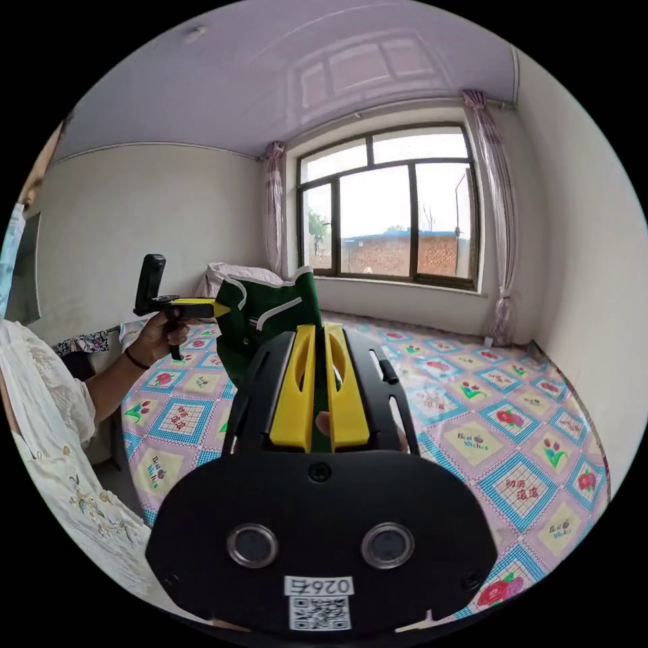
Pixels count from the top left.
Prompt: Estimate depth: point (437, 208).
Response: 149 cm

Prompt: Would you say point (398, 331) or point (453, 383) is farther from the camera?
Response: point (398, 331)

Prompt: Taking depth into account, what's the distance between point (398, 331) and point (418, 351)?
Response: 40 cm

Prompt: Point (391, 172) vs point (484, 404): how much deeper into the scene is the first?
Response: 92 cm

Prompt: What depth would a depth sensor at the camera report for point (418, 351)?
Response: 126 cm

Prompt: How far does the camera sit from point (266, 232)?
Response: 236 cm

